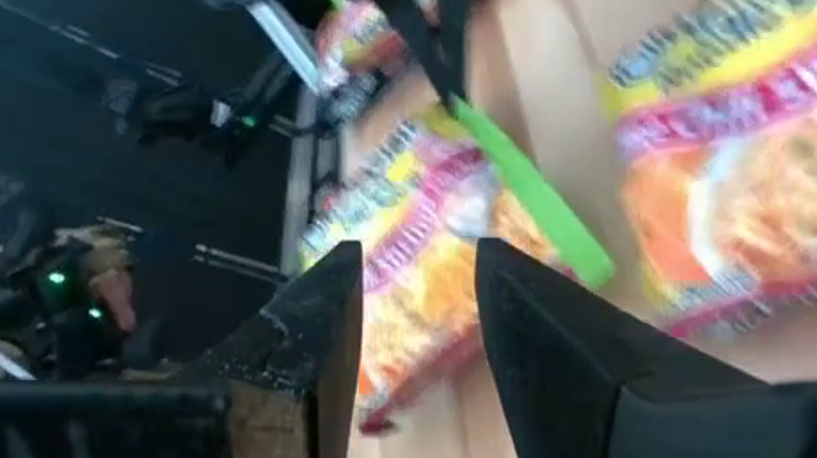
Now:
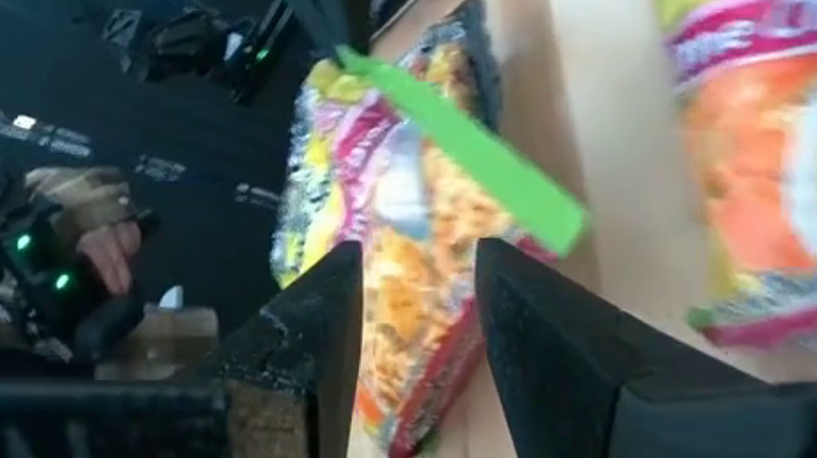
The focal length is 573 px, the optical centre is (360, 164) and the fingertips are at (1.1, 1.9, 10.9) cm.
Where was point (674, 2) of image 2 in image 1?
[615, 104]
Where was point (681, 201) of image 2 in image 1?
[626, 244]
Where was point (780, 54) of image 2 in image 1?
[683, 144]
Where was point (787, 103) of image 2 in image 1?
[689, 177]
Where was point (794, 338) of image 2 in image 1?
[701, 329]
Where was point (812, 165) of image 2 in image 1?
[703, 216]
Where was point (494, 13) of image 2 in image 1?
[476, 94]
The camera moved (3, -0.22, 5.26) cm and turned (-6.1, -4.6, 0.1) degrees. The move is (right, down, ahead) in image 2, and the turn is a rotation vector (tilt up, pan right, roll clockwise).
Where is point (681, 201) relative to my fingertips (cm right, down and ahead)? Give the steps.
Same point in image 1: (626, 244)
Lens distortion: small, but the parallax is too slight for a reliable depth
Estimated depth ≈ 16.1 cm
Right of the camera = (x − centre x) × depth ÷ focal length = (681 − 360) × 16.1 ÷ 573 = 9.0 cm
Down from the camera = (y − centre y) × depth ÷ focal length = (201 − 164) × 16.1 ÷ 573 = 1.0 cm
From the fingertips = (right, down, depth) − fingertips = (9.0, 1.0, 16.1) − (1.1, 1.9, 10.9) = (7.9, -0.9, 5.2) cm
Between the fingers? no
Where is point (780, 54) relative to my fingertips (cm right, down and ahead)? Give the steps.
Same point in image 1: (683, 144)
Lens distortion: small
With the camera's turn undone = (683, 144) rotated by (6.1, 4.6, -0.1) degrees = (750, 79)
Disparity in x = 750 − 780 = -30 px
Pixels from centre = 750 − 360 = 390 px
Depth = (focal length × move right − pixels from centre × move ahead) ÷ disparity = (573 × 3 − 390 × 5.26) ÷ (-30) = (1719 − 2051.4) ÷ (-30) = -332.4 ÷ (-30) = 11.1 cm
Right of the camera = (x − centre x) × depth ÷ focal length = (780 − 360) × 11.1 ÷ 573 = 8.1 cm
Down from the camera = (y − centre y) × depth ÷ focal length = (54 − 164) × 11.1 ÷ 573 = -2.1 cm
From the fingertips = (right, down, depth) − fingertips = (8.1, -2.1, 11.1) − (1.1, 1.9, 10.9) = (7.0, -4.0, 0.2) cm
Between the fingers? no
